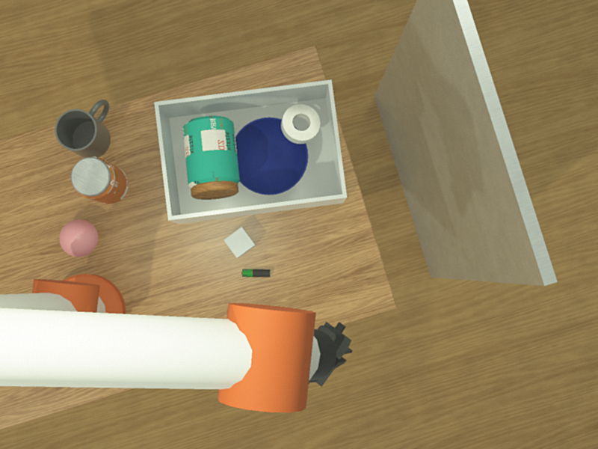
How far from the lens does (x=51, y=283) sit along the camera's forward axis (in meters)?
1.277

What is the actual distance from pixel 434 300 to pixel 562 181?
0.483 m

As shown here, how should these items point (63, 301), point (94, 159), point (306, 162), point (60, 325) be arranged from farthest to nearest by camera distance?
1. point (306, 162)
2. point (94, 159)
3. point (63, 301)
4. point (60, 325)

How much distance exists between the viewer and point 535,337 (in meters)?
2.249

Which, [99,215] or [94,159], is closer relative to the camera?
[94,159]

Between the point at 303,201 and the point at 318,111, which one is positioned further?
the point at 318,111

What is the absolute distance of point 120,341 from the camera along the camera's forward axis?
874mm

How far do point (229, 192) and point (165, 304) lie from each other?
0.816 feet

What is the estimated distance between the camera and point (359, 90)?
2284 millimetres

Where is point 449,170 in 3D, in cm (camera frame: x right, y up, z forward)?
(29.5, 10.6, 161.6)

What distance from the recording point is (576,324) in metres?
2.251

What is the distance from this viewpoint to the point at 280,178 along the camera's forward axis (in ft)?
4.875

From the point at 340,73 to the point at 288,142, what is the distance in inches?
33.68

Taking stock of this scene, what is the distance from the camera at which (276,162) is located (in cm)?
149.1

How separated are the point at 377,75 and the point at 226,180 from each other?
103.0 cm

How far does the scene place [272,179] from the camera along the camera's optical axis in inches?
58.59

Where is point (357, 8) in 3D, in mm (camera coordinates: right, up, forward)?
(164, 601, 2296)
